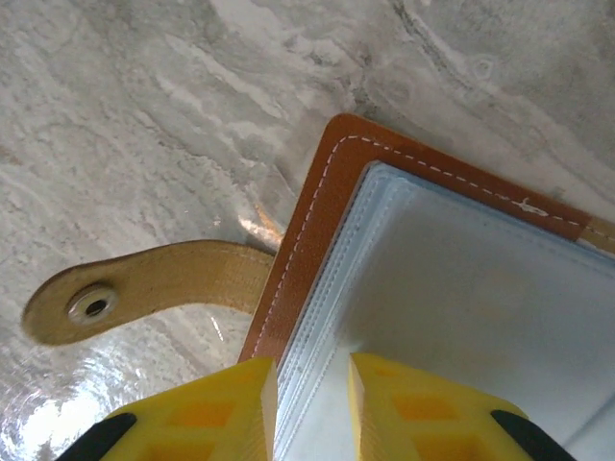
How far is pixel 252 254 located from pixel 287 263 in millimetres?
11

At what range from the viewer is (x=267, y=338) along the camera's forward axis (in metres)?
0.106

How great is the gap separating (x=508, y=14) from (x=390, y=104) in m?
0.026

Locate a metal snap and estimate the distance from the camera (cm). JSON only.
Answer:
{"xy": [80, 311], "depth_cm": 7.7}

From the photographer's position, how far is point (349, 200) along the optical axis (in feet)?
0.278

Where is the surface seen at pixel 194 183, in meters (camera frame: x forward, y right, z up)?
(0.100, -0.030, 0.013)

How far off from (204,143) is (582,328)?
0.316 feet

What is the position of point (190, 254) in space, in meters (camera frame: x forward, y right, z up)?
(0.098, -0.031, -0.006)

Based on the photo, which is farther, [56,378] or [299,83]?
[56,378]

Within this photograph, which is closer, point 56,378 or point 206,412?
point 206,412

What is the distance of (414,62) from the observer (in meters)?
0.077

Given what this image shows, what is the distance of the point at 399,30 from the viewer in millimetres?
75

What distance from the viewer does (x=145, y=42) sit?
9.0cm

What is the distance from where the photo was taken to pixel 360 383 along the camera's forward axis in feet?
0.253

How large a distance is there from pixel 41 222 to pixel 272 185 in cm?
8.1

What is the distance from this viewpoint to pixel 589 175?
0.249ft

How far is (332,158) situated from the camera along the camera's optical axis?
8.4 cm
